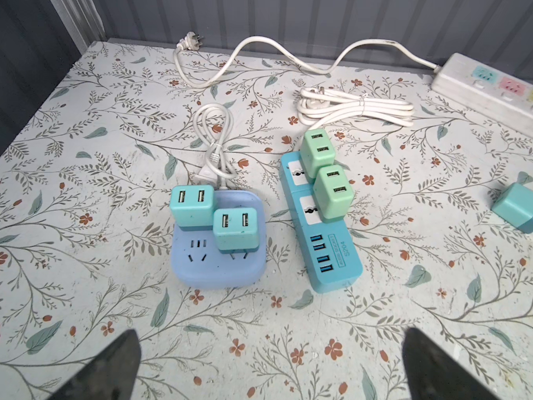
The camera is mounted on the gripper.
If every pixel's x is replaced by image width minus x, does the pale blue socket block seen at (192,198) then sit to the right or left of the blue power strip seen at (329,250)? -> Right
If a robot asked for the item further left, in the camera's view, chose wrongly, which did it take, the blue power strip seen at (329,250) or the pale blue socket block seen at (192,198)? -> The blue power strip
